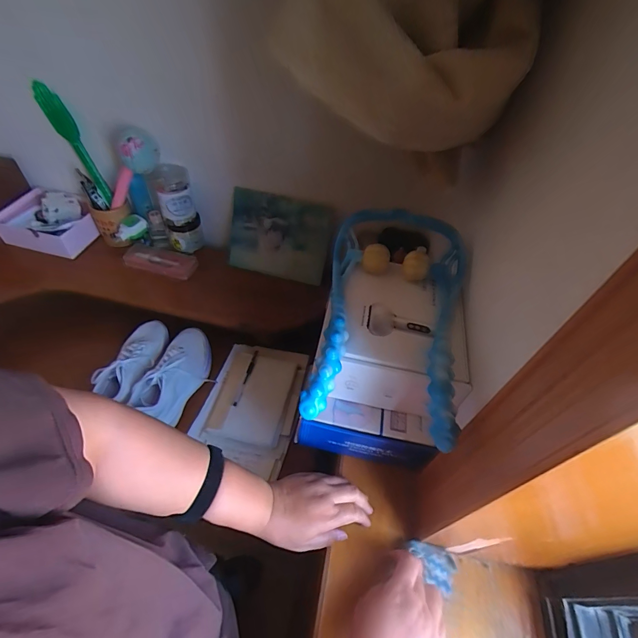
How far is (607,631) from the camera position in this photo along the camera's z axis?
1.378 feet

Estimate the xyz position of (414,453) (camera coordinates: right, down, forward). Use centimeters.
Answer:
(12.9, 18.2, 48.2)

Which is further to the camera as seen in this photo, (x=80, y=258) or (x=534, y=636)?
(x=80, y=258)

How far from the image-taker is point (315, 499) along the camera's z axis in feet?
1.46

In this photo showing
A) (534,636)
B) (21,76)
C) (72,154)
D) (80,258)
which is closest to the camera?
(534,636)

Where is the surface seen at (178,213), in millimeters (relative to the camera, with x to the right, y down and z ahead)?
(-340, -257, 861)

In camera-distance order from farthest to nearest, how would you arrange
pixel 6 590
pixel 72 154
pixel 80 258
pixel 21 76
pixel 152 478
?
pixel 80 258, pixel 72 154, pixel 21 76, pixel 152 478, pixel 6 590

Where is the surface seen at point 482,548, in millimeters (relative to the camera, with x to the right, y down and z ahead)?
(199, 278, 432)

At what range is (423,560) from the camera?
447 mm

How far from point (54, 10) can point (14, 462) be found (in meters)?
0.65

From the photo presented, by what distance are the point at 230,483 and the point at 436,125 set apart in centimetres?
45.2

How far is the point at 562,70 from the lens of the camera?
17.86 inches

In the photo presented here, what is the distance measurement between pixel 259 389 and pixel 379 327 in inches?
17.30

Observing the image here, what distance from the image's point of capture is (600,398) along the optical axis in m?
0.21

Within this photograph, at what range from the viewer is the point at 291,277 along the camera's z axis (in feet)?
3.10

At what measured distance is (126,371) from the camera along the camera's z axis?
29.69 inches

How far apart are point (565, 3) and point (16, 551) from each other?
2.258 ft

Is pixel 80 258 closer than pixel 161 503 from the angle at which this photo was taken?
No

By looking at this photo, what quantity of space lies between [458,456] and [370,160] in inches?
25.19

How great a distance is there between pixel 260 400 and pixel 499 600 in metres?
0.53

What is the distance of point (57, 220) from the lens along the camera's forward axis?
944 millimetres

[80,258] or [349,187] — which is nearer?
[349,187]

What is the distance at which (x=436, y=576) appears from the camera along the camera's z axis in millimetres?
452
